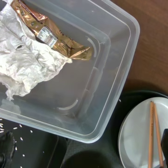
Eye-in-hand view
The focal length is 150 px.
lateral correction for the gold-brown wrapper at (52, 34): 6.0 cm to the left
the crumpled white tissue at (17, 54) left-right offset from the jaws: 10.8 cm to the left
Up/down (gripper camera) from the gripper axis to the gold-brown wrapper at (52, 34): up
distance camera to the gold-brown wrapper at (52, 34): 24.9 cm
